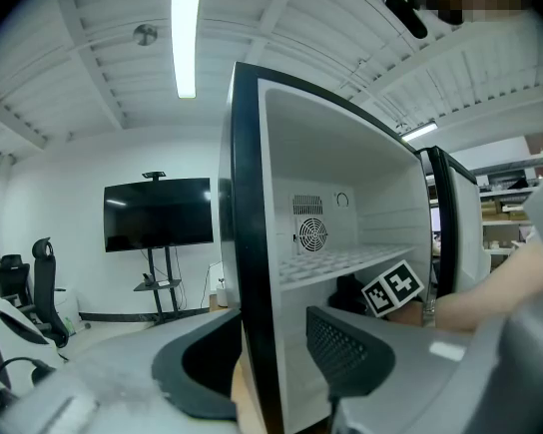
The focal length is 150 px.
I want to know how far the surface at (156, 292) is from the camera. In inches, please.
56.5 inches.
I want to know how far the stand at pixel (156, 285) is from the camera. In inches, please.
48.9 inches.
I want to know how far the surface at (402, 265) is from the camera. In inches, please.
8.1 inches.
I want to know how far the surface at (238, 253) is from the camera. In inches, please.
3.8 inches.
